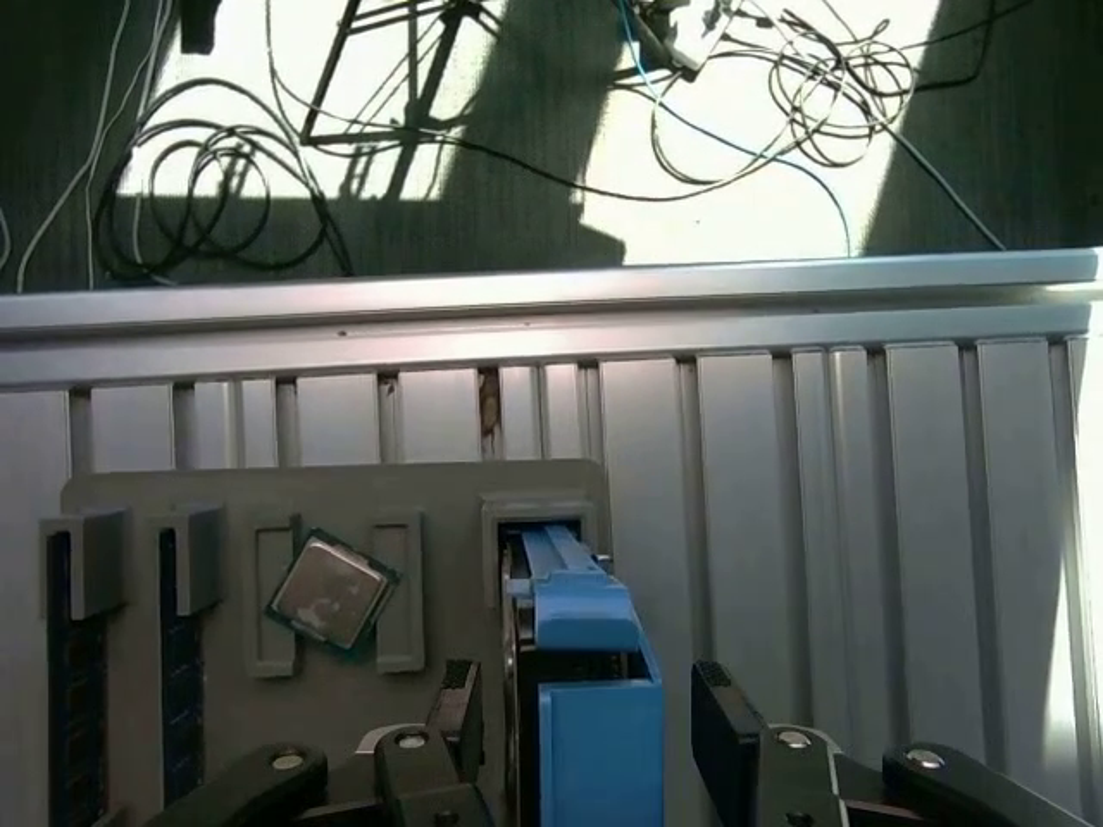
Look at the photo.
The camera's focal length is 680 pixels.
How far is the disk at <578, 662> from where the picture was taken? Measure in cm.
11.6 centimetres or so.
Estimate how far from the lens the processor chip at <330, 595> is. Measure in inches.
Somewhere near 9.7 inches.
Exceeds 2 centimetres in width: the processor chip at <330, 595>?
yes
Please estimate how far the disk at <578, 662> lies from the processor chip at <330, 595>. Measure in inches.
The distance is about 6.2 inches.
